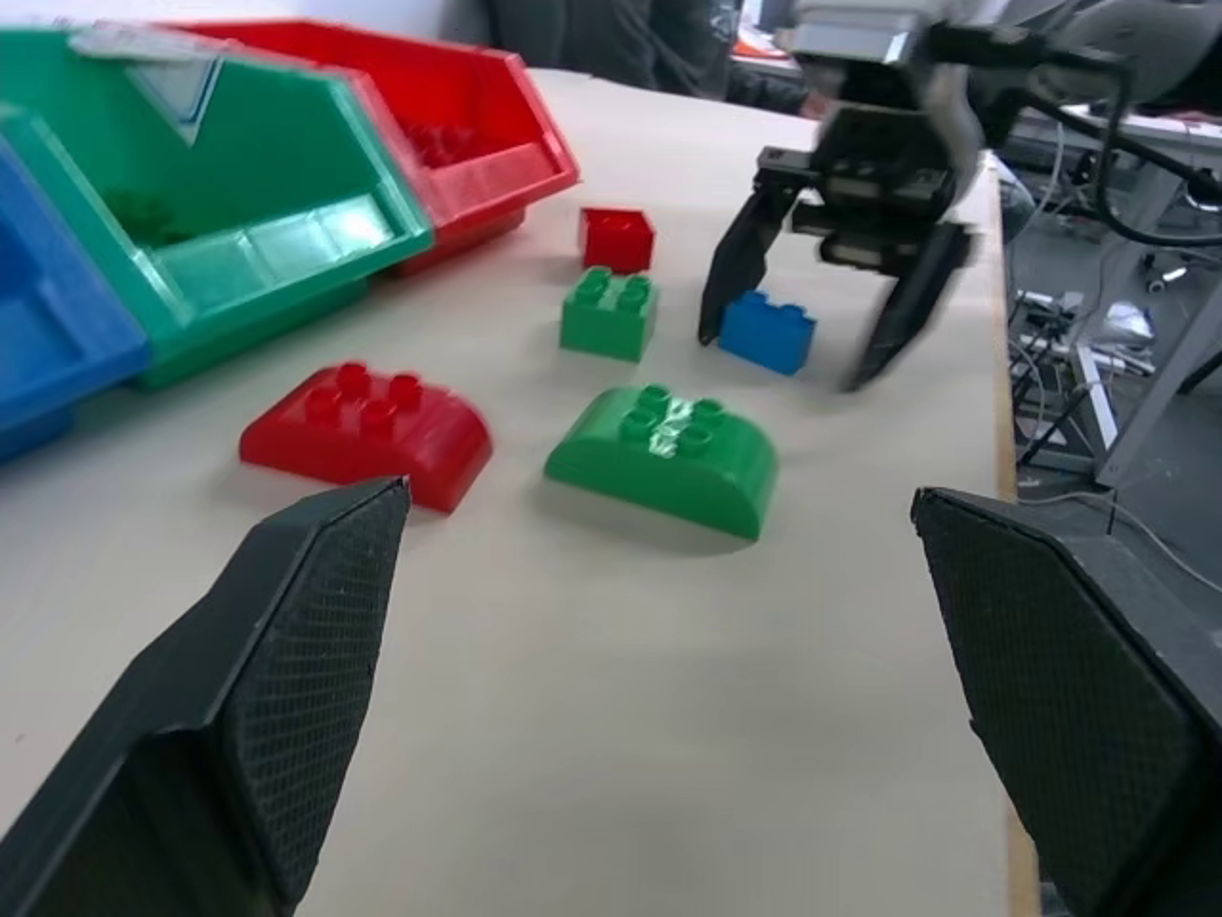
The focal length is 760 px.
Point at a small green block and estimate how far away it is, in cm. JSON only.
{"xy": [608, 316], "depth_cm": 27.9}
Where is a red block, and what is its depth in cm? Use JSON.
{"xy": [350, 425], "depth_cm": 20.0}
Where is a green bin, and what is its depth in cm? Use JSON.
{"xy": [239, 234], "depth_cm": 23.1}
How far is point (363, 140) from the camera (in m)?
0.276
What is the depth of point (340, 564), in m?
0.077
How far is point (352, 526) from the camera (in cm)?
8.1
